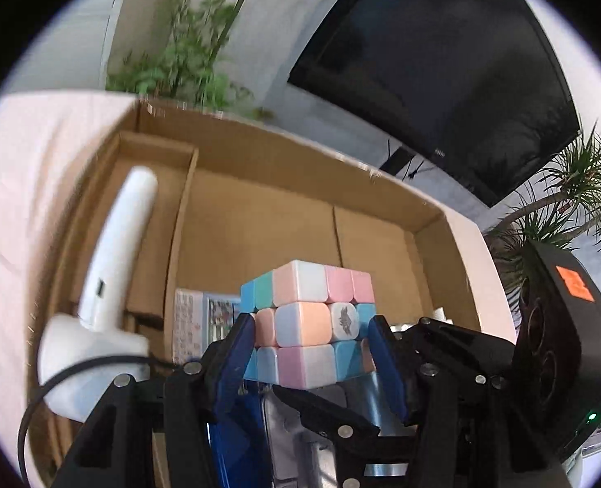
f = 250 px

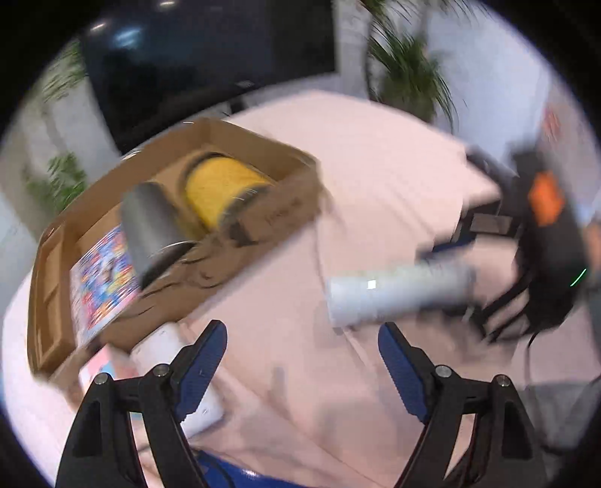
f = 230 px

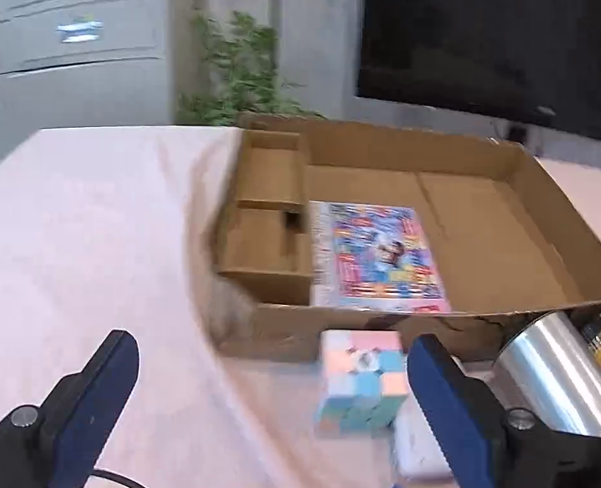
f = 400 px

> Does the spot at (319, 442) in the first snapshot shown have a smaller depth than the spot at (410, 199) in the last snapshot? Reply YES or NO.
YES
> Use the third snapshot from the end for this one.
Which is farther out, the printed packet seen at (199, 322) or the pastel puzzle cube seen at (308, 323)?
the printed packet
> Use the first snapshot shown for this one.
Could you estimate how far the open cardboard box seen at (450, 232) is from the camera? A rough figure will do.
14 inches
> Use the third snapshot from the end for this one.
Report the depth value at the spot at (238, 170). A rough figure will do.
11 inches
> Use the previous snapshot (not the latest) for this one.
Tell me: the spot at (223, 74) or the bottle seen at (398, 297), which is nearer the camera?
the bottle seen at (398, 297)
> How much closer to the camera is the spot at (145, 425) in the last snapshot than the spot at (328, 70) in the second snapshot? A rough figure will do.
24 inches
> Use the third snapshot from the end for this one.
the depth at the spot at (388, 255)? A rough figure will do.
14 inches
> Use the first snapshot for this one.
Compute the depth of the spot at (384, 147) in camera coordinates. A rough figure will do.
39 inches
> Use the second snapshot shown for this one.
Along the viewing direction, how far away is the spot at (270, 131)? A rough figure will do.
17 inches
